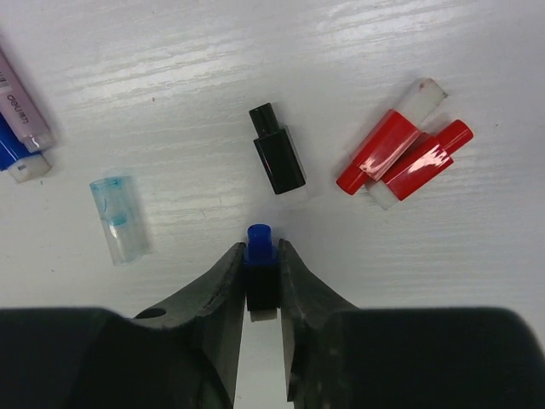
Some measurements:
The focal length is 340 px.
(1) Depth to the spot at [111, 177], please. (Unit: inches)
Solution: 5.7
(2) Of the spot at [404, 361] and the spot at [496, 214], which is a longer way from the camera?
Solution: spot at [496, 214]
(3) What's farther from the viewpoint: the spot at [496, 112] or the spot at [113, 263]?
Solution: spot at [113, 263]
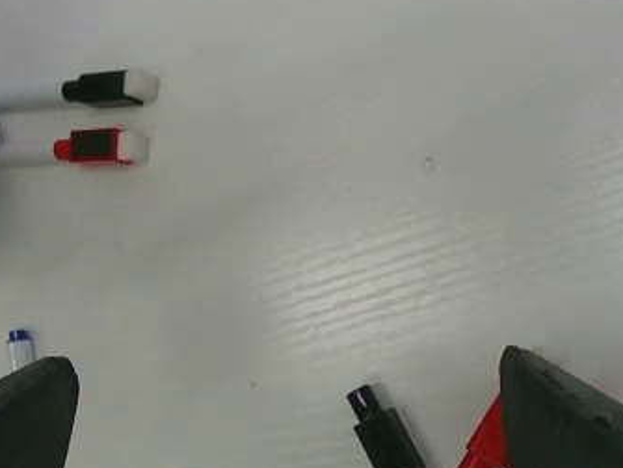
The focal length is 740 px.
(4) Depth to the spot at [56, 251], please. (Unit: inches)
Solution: 12.1
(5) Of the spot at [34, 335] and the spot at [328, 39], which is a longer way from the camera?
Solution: spot at [34, 335]
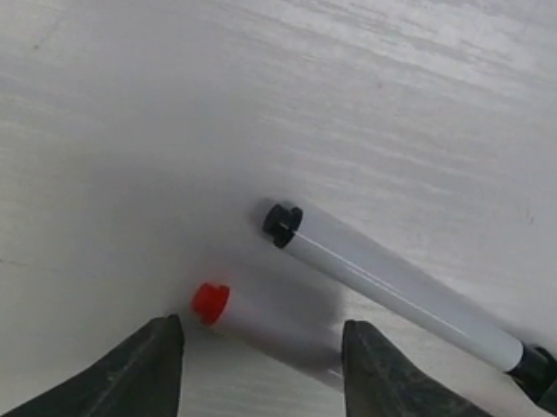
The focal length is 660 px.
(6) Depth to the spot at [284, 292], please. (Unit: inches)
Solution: 5.9
